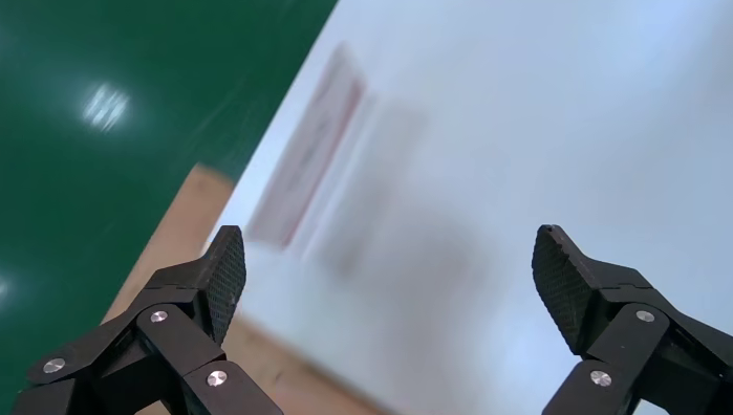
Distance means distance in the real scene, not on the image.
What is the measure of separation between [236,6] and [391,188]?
0.25 meters

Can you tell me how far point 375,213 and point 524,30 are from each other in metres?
0.21

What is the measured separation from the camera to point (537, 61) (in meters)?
0.41

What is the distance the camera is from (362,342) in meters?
0.38

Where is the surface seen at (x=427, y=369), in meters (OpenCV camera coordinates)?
(0.050, 0.133, 0.374)

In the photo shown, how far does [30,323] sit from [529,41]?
1.765ft

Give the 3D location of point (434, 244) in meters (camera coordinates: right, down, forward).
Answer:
(0.057, 0.032, 0.388)

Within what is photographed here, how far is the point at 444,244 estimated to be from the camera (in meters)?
0.39

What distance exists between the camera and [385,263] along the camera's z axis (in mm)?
389

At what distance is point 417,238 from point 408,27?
196 millimetres

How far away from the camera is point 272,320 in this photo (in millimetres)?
387

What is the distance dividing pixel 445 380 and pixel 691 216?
0.24 meters

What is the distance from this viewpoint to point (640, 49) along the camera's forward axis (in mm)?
400

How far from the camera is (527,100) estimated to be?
402 millimetres

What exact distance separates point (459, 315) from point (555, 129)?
0.18 meters

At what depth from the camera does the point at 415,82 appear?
414mm

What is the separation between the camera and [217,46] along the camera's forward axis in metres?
0.46

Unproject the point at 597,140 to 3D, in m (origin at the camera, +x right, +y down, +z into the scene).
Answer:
(0.195, -0.056, 0.391)
